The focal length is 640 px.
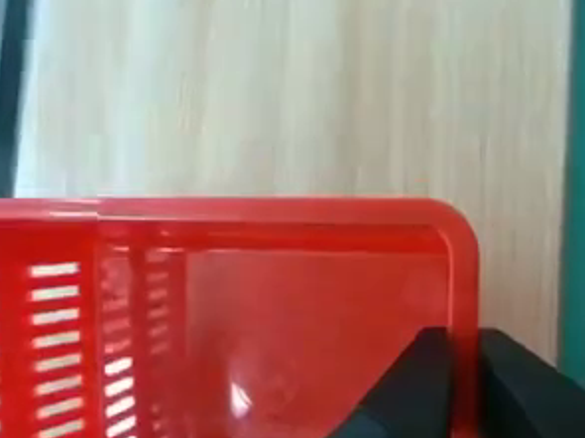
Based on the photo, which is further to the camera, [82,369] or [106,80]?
[106,80]

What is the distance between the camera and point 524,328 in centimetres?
19.7

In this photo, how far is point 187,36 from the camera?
26.7cm

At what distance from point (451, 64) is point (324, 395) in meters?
0.12

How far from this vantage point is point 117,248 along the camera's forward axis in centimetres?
17.5

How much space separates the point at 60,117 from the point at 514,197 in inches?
7.62

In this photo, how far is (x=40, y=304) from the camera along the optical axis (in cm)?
16.1

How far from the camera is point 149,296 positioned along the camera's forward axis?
18.1 centimetres

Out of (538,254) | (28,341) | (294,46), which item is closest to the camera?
(28,341)

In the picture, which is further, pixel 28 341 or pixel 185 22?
pixel 185 22

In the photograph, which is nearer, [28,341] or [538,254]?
[28,341]

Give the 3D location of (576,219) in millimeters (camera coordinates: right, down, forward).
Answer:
(93, 0, 199)

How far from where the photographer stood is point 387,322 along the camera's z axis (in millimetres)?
171

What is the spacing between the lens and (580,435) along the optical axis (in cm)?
6.3

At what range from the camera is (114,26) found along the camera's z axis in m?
0.28

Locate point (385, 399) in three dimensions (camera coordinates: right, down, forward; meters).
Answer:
(0.011, 0.022, 0.076)

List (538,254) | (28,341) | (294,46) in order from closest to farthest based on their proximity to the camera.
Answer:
(28,341), (538,254), (294,46)

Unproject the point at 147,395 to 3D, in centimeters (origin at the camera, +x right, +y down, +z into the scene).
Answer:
(-3.8, 4.8, 18.1)

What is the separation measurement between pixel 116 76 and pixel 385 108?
0.12 metres

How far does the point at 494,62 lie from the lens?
0.20 metres

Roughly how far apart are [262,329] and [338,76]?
0.10m

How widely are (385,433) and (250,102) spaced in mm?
194

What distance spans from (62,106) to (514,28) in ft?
0.62
